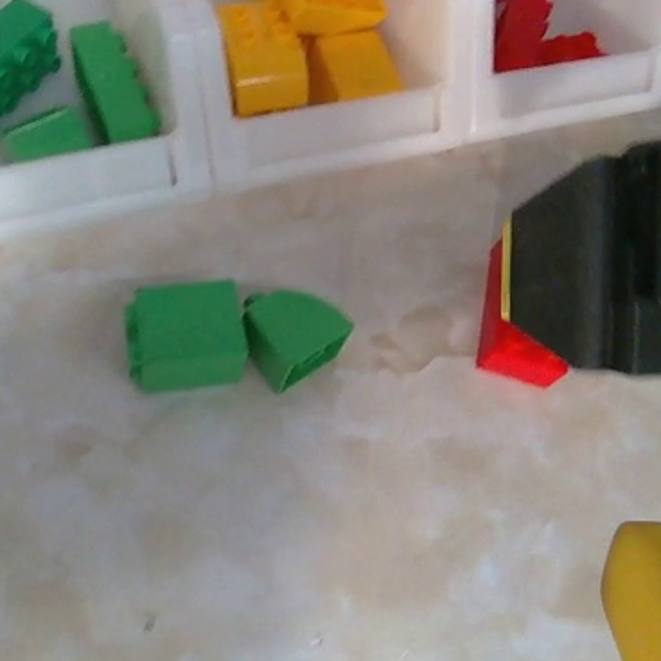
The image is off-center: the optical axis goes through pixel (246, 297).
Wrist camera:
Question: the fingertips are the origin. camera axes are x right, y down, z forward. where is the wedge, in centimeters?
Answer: (1.7, -1.9, 16.9)

